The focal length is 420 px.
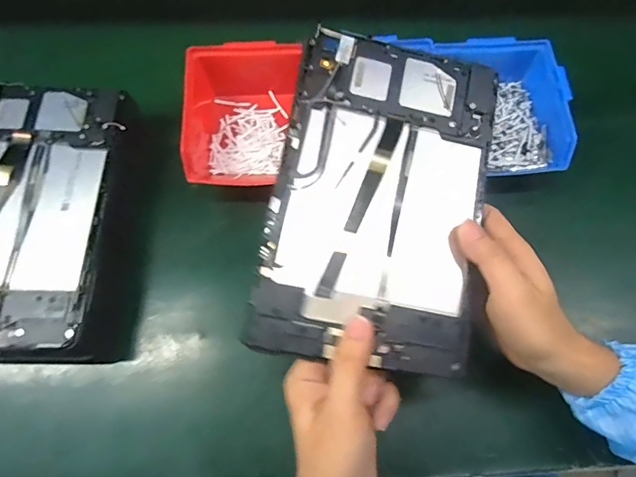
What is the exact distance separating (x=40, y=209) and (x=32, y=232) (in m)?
0.021

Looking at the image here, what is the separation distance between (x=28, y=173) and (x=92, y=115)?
73mm

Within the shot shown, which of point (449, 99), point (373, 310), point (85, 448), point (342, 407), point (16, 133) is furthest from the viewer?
point (16, 133)

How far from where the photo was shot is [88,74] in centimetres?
53.3

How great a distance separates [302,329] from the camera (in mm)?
276

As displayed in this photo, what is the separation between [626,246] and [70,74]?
138.2 centimetres

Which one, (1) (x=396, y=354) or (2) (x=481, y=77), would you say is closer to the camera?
(1) (x=396, y=354)

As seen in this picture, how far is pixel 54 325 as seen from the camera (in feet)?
1.125

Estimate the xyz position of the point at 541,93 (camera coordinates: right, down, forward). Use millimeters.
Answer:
(233, -150, 415)

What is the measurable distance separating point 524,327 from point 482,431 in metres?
0.135

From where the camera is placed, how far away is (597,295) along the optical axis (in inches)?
45.74

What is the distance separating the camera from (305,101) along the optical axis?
31.0cm

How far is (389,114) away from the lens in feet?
1.020

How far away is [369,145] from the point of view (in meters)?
0.308

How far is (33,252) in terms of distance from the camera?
0.369 metres

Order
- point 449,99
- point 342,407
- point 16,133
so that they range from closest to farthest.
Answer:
point 342,407 < point 449,99 < point 16,133

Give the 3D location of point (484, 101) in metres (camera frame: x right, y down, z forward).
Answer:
(0.130, -0.104, 0.312)

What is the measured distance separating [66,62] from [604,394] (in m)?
0.653

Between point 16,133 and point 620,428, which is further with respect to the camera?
point 16,133

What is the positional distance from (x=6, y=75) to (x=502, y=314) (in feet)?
1.897

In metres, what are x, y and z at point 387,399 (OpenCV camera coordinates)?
(0.053, 0.119, 0.295)

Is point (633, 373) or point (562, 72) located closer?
point (633, 373)

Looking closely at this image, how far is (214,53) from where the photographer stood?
1.409 ft
